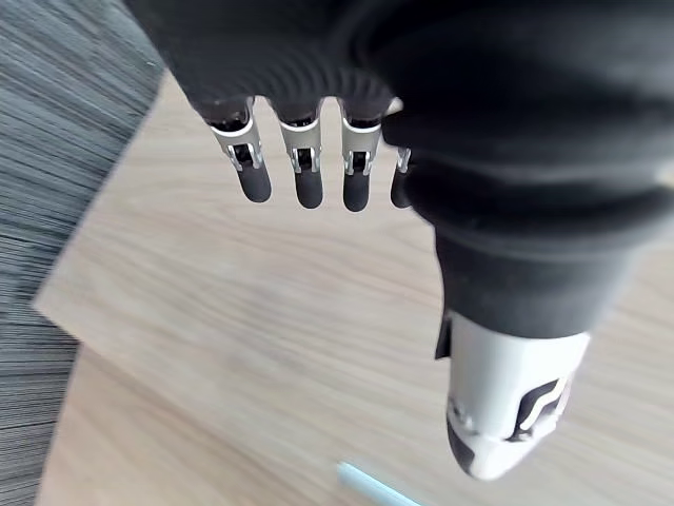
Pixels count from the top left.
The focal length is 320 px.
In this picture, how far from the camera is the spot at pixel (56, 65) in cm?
The depth of the spot at pixel (56, 65) is 51.0 centimetres.

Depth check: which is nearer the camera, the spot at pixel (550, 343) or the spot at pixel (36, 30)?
In this photo, of the spot at pixel (550, 343) and the spot at pixel (36, 30), the one closer to the camera is the spot at pixel (550, 343).

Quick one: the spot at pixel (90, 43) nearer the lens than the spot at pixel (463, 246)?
no

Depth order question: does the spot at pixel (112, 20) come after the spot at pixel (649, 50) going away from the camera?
yes

